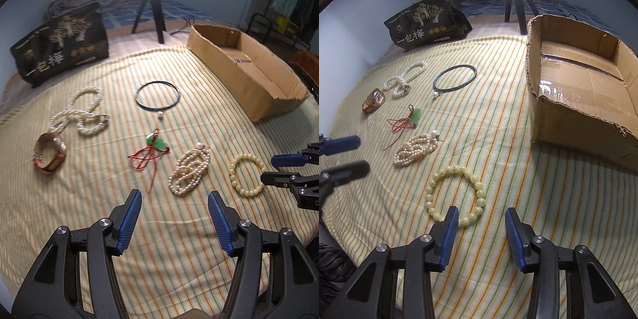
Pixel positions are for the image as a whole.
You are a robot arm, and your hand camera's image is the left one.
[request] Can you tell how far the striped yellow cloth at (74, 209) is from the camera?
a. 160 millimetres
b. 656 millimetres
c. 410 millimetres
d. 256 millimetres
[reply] a.
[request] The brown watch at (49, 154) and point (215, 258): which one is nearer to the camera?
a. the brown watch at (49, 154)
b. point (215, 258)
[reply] b.
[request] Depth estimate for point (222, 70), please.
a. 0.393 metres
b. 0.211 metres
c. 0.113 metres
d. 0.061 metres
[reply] b.
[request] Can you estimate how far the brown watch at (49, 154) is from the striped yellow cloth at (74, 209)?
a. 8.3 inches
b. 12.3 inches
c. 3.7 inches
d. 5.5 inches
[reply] c.
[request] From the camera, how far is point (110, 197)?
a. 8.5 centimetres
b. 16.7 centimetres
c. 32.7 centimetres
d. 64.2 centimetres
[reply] b.
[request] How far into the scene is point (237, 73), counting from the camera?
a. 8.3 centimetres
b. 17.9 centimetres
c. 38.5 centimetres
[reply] b.
